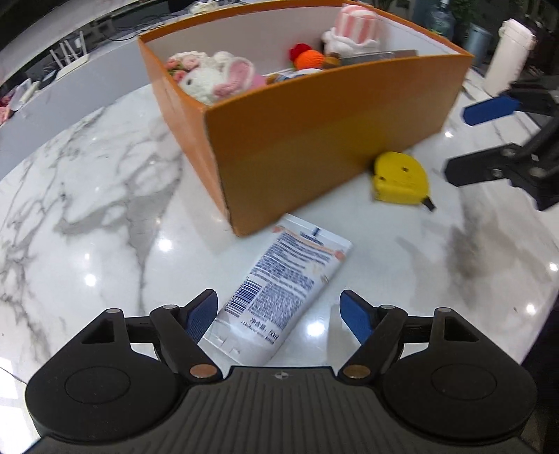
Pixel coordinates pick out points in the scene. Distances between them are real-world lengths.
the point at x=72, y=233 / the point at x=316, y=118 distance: 217 mm
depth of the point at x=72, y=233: 178 mm
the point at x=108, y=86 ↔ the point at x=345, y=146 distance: 354 mm
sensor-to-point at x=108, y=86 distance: 277 mm
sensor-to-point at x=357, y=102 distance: 138 mm
